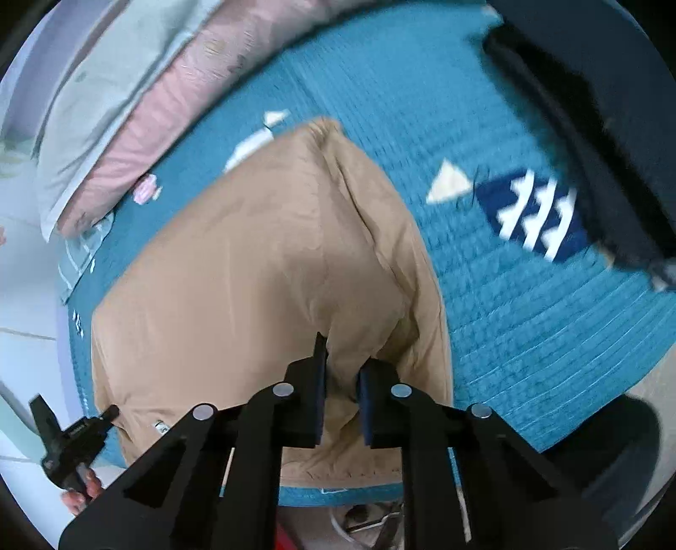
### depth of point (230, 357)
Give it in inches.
The camera is 6.0 in from point (230, 357).

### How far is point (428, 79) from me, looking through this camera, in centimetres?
18.9 cm, roughly.

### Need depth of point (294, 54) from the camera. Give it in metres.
Maybe 0.272 m.

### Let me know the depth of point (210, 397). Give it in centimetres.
That's 15.8 cm.

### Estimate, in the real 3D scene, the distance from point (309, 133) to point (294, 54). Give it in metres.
Roughly 0.246 m.

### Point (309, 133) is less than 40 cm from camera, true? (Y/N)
Y

